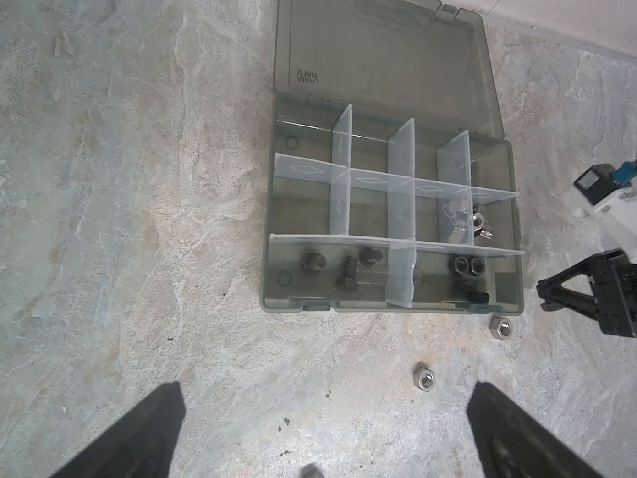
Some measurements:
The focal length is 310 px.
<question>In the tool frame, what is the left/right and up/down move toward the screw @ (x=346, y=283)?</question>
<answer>24mm to the right, 112mm down</answer>
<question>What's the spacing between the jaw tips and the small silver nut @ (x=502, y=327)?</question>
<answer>Roughly 383mm</answer>
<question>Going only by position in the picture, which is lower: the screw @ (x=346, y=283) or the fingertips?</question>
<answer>The fingertips</answer>
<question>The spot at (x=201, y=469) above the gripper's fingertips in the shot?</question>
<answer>No</answer>
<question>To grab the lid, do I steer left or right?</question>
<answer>Right</answer>
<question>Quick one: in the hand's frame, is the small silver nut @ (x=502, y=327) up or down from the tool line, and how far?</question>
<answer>202mm down</answer>
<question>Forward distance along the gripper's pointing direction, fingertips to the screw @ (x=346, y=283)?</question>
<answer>Roughly 201mm</answer>
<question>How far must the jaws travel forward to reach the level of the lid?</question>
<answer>Roughly 399mm</answer>
